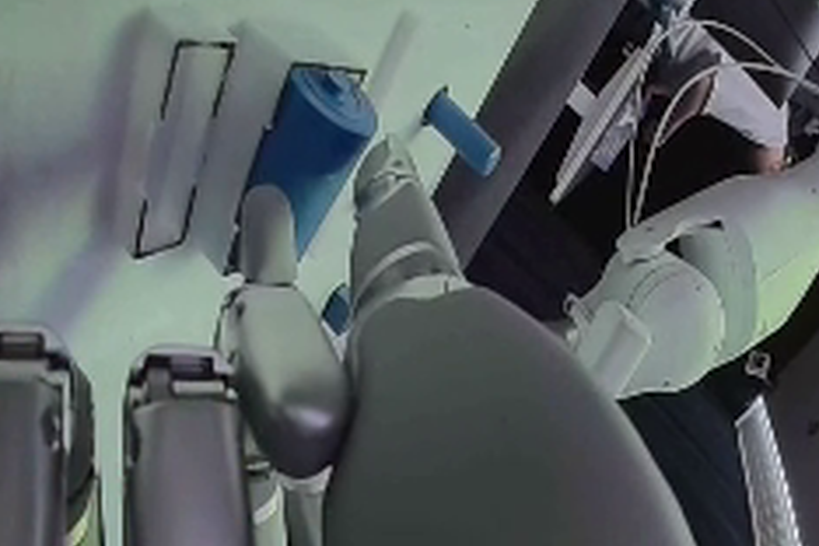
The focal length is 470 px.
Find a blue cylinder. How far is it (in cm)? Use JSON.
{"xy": [323, 124], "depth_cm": 12.5}
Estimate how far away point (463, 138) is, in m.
0.223
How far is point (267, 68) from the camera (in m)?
0.118
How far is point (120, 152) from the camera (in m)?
0.113
